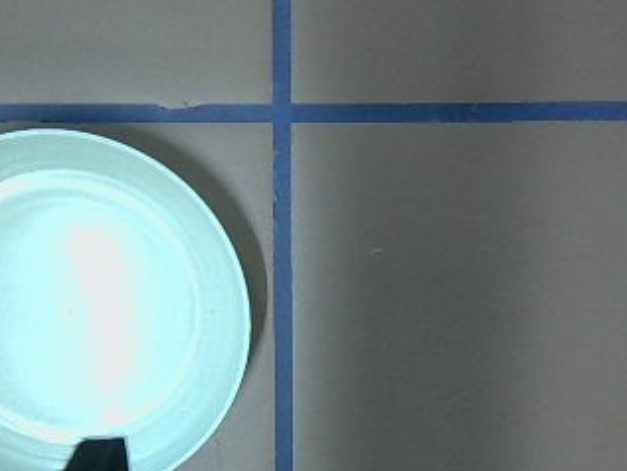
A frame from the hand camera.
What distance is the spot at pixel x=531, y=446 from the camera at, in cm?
52.2 cm.
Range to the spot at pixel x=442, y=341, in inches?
20.0 in.
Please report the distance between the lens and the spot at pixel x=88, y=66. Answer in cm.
48.0 cm.
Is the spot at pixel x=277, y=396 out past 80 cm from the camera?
No.
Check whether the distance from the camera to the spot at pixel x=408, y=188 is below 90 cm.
Yes.
